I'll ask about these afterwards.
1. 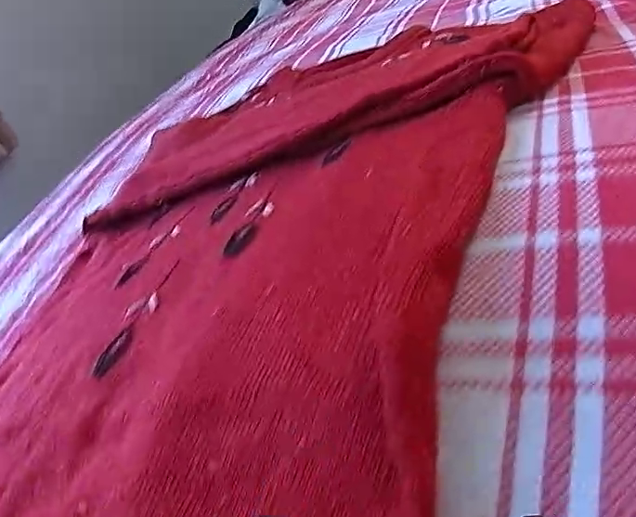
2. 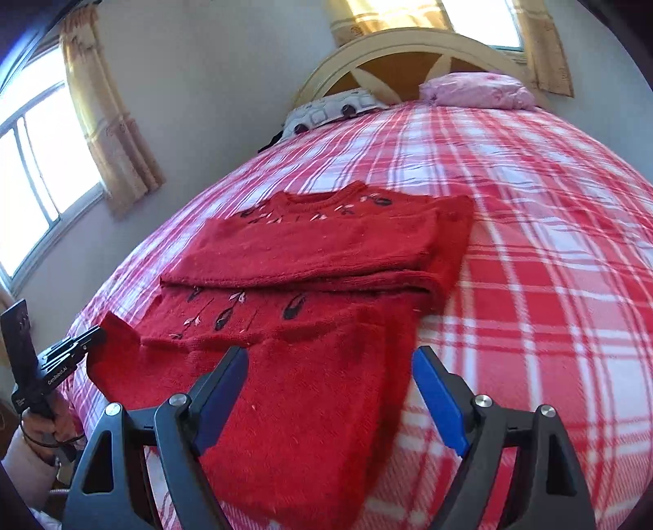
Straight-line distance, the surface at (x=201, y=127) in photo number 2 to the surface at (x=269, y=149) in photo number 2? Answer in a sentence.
The segment joining the surface at (x=201, y=127) in photo number 2 and the surface at (x=269, y=149) in photo number 2 has a length of 949mm.
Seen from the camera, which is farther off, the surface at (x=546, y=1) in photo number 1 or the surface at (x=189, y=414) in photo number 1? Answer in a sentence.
Of the surface at (x=546, y=1) in photo number 1 and the surface at (x=189, y=414) in photo number 1, the one farther from the camera is the surface at (x=546, y=1) in photo number 1.
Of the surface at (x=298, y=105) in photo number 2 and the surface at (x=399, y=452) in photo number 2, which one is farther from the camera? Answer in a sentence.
In terms of distance to the camera, between the surface at (x=399, y=452) in photo number 2 and the surface at (x=298, y=105) in photo number 2 the larger belongs to the surface at (x=298, y=105) in photo number 2.
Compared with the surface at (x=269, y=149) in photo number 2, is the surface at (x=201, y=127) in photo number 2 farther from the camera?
yes
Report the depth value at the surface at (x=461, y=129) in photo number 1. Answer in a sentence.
The surface at (x=461, y=129) in photo number 1 is at a depth of 265mm.
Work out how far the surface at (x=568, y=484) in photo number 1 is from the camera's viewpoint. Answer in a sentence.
The camera sees the surface at (x=568, y=484) in photo number 1 at a depth of 115mm.
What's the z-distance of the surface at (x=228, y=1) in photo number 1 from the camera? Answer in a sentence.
From the lens, the surface at (x=228, y=1) in photo number 1 is about 2103mm away.
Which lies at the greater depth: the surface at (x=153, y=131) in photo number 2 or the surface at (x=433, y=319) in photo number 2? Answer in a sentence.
From the camera's viewpoint, the farther of the surface at (x=153, y=131) in photo number 2 and the surface at (x=433, y=319) in photo number 2 is the surface at (x=153, y=131) in photo number 2.
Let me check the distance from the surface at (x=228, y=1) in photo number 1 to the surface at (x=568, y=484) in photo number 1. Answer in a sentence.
Between the surface at (x=228, y=1) in photo number 1 and the surface at (x=568, y=484) in photo number 1, the distance is 2304mm.
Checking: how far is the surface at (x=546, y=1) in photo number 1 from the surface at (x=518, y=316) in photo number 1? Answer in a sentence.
The Euclidean distance from the surface at (x=546, y=1) in photo number 1 to the surface at (x=518, y=316) in photo number 1 measures 417mm.
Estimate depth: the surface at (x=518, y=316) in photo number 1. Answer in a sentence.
The camera is separated from the surface at (x=518, y=316) in photo number 1 by 160mm.
